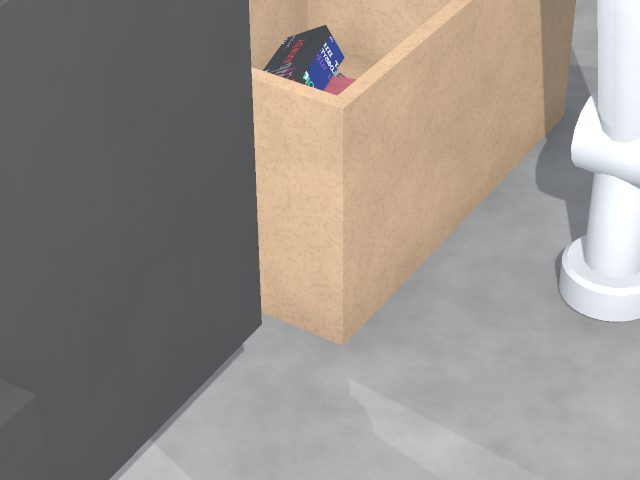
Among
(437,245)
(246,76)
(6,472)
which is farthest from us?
(437,245)

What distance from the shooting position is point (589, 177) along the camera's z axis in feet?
4.544

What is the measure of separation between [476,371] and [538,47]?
332 millimetres

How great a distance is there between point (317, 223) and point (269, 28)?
1.374 ft

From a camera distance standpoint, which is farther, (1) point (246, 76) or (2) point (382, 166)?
(2) point (382, 166)

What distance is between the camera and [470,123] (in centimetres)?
127.6

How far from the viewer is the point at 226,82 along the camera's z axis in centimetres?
86.7

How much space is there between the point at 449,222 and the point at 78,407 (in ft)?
1.774

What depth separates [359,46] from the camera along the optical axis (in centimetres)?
155.0

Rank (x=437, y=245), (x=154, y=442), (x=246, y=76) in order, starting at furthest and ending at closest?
(x=437, y=245) → (x=154, y=442) → (x=246, y=76)

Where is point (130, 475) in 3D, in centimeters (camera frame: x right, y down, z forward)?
(-13.6, 16.9, 109.1)

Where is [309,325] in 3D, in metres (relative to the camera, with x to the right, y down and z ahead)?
(-0.008, 0.068, 1.211)

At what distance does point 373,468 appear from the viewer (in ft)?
3.591

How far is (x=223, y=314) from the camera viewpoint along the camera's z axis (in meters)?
0.952

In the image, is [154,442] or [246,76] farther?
[154,442]

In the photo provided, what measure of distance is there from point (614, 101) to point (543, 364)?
0.215m

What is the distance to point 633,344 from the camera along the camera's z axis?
1.200 metres

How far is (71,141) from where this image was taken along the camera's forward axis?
2.474ft

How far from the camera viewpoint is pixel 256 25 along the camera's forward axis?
148.8 centimetres

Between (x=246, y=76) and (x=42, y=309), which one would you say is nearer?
(x=42, y=309)

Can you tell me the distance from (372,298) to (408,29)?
38.3cm

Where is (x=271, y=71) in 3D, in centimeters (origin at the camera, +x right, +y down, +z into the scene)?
(-4.5, -15.6, 141.4)

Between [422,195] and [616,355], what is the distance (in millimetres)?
201
